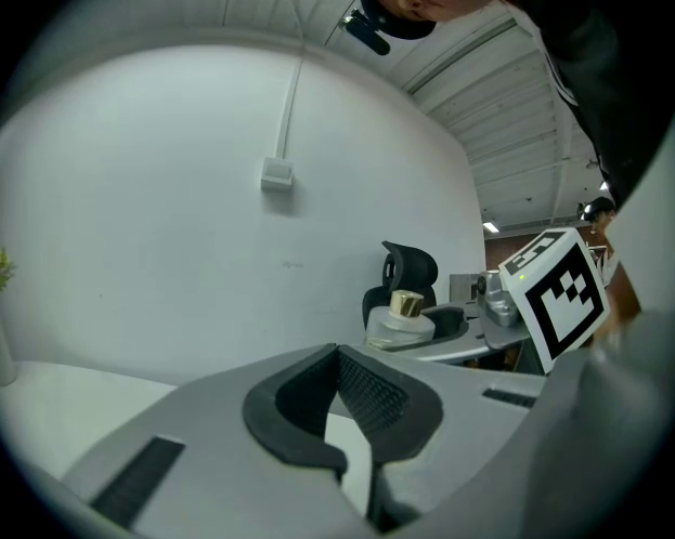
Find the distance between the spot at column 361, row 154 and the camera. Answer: ~0.614 m
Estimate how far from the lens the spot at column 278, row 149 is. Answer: ~0.445 m
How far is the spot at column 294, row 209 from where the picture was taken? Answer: ~0.469 m
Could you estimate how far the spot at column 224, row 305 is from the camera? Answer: ~0.372 m
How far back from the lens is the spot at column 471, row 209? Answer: ~1.305 m
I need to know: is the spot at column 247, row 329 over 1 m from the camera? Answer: no
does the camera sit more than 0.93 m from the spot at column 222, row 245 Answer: no
